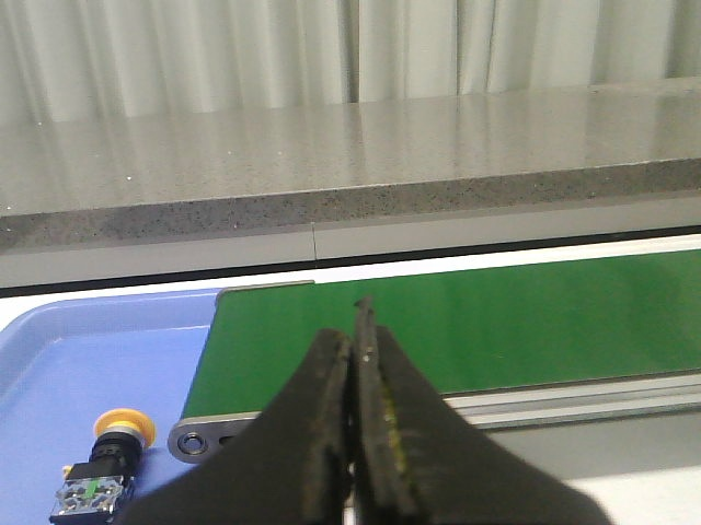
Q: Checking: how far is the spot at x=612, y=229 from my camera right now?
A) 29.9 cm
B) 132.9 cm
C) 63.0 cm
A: C) 63.0 cm
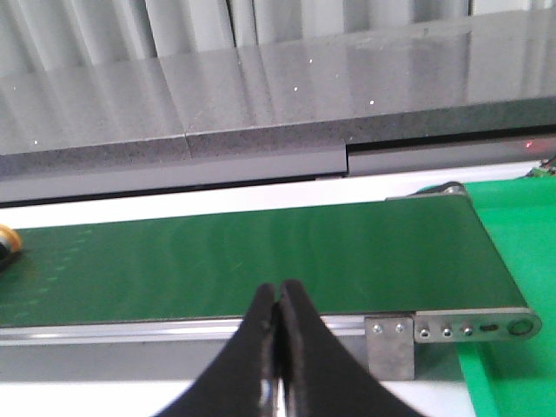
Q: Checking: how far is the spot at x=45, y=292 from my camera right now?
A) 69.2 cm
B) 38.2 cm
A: B) 38.2 cm
